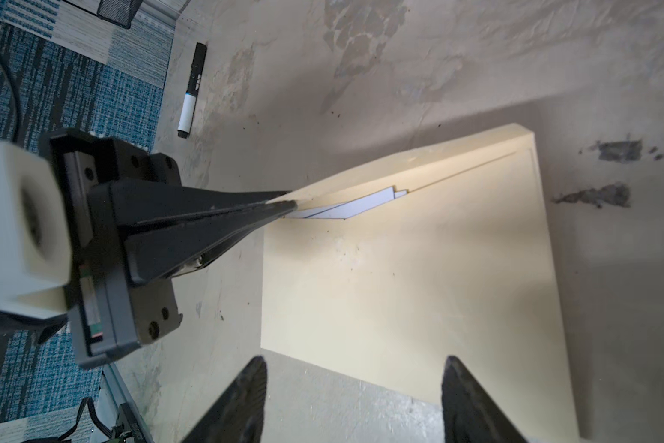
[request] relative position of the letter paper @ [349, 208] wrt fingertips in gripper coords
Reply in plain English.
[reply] To get to the letter paper @ [349, 208]: 0.2 inches left, 0.1 inches up and 4.5 inches forward.
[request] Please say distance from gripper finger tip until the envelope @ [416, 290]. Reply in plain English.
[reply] The gap is 2.9 inches.
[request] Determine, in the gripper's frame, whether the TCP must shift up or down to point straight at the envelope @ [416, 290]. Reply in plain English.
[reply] In gripper coordinates, pointing straight at the envelope @ [416, 290] requires the gripper to move down.
